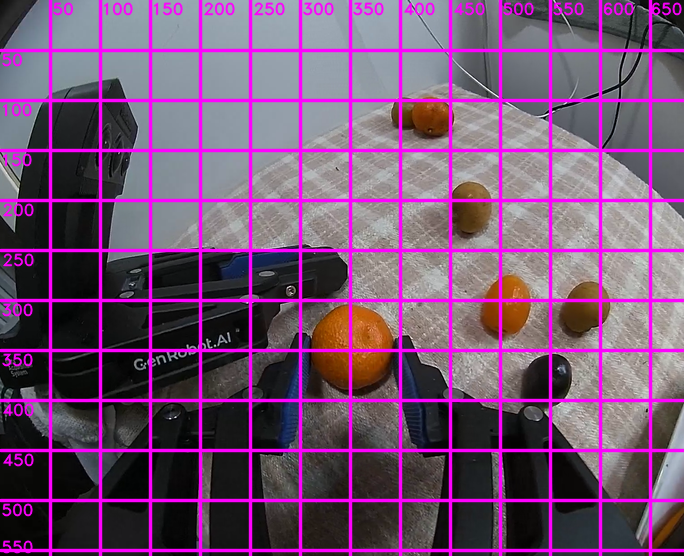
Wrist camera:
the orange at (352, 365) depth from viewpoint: 0.11 meters
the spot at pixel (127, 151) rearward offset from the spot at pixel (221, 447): 0.05 meters
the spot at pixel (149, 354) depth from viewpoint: 0.06 meters
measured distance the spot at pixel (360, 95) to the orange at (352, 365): 0.29 meters
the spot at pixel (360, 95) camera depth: 0.26 meters
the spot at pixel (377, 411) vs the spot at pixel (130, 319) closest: the spot at pixel (130, 319)
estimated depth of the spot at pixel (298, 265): 0.13 meters
